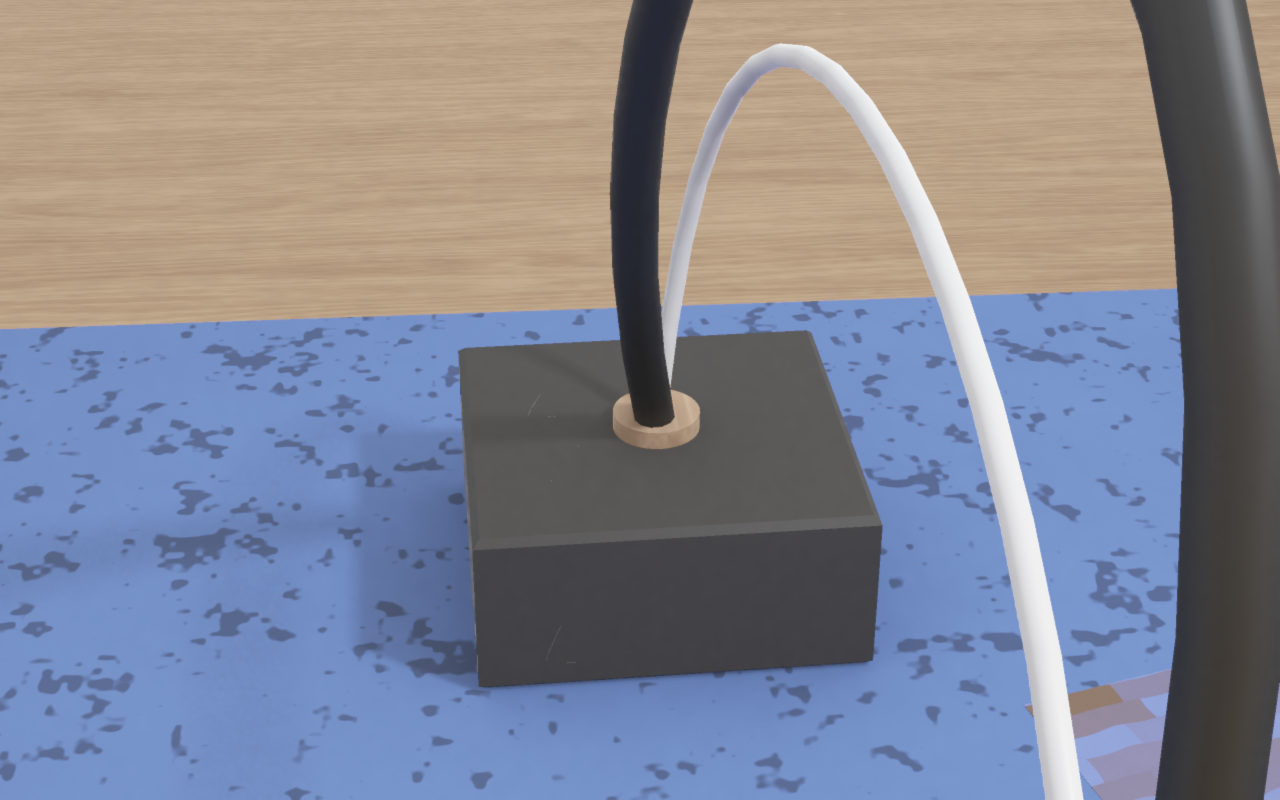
Query: Out of point (390, 338) and point (1237, 278), which is closer in?
A) point (390, 338)
B) point (1237, 278)
Result: B
Query: Out of point (753, 623) and point (606, 259), which is closer in?
A) point (753, 623)
B) point (606, 259)
Result: A
Query: Out of point (758, 578) and point (1237, 271), which is closer in?
A) point (758, 578)
B) point (1237, 271)
Result: B
Query: I'm checking: point (878, 495) further than 10 inches from the camera?
A) Yes
B) No
Result: A
Query: What is the Euclidean distance between point (606, 259) and point (1237, 271)?
A) 100.5 inches
B) 46.2 inches
Result: A
